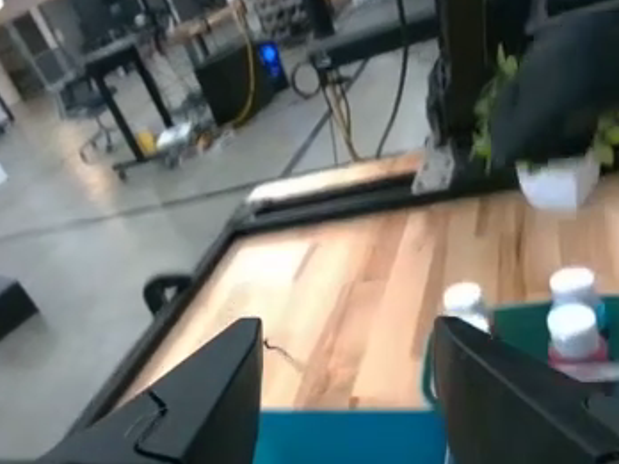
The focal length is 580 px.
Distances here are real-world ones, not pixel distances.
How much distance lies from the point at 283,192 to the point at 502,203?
374mm

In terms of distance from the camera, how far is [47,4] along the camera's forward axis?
5360 mm

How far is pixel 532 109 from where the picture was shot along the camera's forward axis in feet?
0.53

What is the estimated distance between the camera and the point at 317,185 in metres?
0.94

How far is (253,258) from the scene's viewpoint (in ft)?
2.64

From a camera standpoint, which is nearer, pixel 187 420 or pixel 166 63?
pixel 187 420

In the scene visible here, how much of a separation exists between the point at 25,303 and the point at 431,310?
3060 millimetres

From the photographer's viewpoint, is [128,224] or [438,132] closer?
[438,132]

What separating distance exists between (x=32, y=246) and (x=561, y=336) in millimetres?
4427

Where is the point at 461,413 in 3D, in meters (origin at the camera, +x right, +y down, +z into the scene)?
(0.024, 0.029, 0.092)

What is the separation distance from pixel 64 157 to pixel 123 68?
1273mm

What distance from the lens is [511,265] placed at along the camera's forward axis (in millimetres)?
585

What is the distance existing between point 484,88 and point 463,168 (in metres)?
0.13

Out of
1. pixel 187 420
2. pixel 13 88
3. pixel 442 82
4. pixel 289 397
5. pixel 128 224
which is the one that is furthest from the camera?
pixel 13 88

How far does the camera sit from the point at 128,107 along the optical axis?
17.989 ft

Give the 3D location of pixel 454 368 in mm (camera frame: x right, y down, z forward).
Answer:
(23, 22, 94)

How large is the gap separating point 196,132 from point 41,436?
3.40 m

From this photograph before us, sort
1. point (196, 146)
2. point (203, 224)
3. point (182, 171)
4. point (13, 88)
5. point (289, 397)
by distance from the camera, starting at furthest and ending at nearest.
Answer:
point (13, 88) > point (196, 146) > point (182, 171) > point (203, 224) > point (289, 397)

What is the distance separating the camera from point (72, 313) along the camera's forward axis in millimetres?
3027

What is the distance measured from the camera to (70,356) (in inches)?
103.76

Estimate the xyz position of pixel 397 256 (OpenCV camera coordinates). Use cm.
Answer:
(10.3, 2.9, 67.9)

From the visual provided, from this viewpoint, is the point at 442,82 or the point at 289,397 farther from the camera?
the point at 442,82

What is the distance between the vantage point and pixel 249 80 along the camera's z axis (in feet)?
16.66
